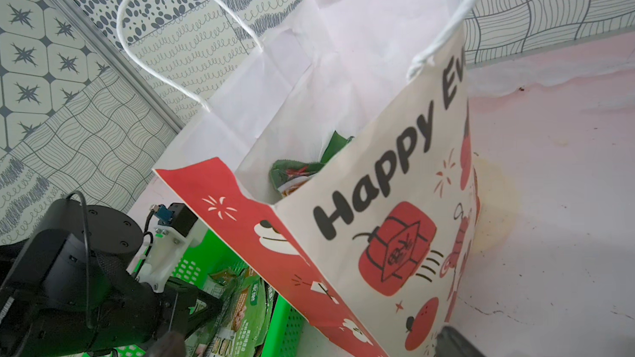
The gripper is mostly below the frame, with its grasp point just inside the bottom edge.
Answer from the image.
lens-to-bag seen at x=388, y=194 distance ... 5 in
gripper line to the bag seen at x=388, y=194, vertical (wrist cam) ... 1 in up
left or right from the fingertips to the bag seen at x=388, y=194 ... right
